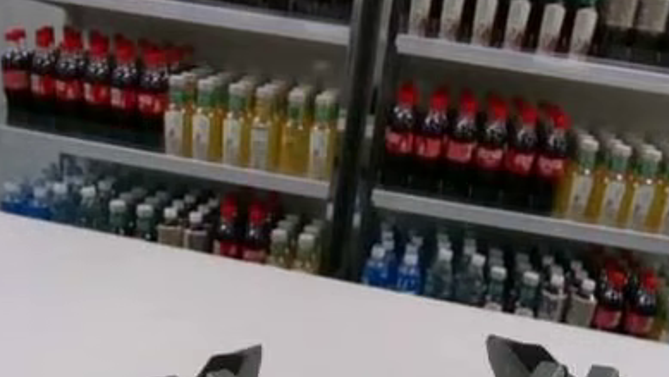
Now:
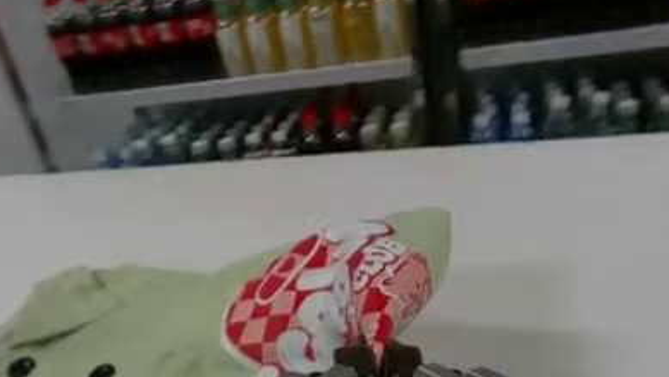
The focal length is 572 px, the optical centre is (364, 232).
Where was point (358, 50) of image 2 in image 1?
[287, 164]
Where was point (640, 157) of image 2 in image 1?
[469, 325]
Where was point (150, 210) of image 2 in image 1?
[68, 268]
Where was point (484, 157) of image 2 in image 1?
[357, 295]
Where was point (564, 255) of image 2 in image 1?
out of view
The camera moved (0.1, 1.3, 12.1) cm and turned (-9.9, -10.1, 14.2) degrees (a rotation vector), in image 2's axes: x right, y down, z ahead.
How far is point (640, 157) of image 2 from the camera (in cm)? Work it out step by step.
In image 1: (469, 325)
Lens distortion: small
Corrected for the turn = (469, 325) rotated by (9.9, 10.1, -14.2) degrees = (584, 186)
Disparity in x = 584 − 640 = -56 px
Pixels from centre = 584 − 364 = 220 px
Depth = (focal length × move right − pixels from centre × move ahead) / disparity = (572 × 0.1 − 220 × 12.1) / (-56) = (57.2 − 2662) / (-56) = -2604.8 / (-56) = 46.5 cm
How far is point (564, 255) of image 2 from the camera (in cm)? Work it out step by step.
In image 1: out of view, so can't triangulate
Depth by eye ≈ 36.2 cm
